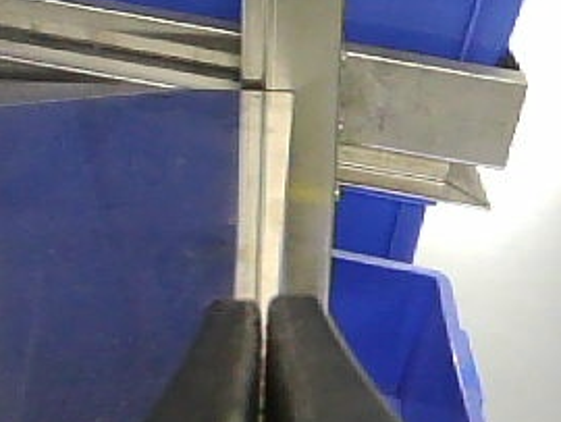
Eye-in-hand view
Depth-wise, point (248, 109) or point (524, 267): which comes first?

Point (248, 109)

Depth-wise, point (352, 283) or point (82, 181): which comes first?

Point (82, 181)

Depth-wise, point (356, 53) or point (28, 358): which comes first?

Point (28, 358)

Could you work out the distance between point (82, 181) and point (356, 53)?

Approx. 244mm

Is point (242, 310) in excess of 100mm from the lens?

Yes

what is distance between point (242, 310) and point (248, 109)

Approx. 514mm

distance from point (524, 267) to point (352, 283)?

Approx. 840mm

